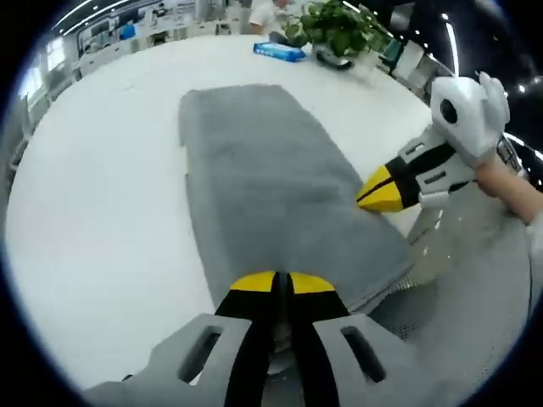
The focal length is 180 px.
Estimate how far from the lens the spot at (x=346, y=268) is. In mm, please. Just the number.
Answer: 139
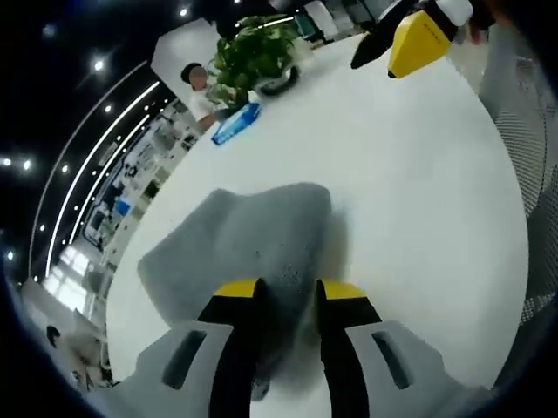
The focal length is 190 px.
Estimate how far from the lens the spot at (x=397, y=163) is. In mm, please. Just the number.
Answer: 154
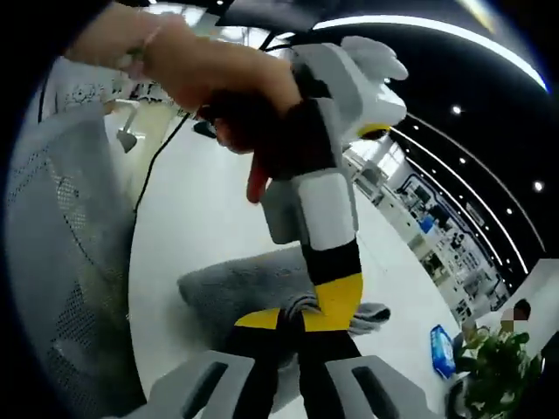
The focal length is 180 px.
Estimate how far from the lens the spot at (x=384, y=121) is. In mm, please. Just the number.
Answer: 89
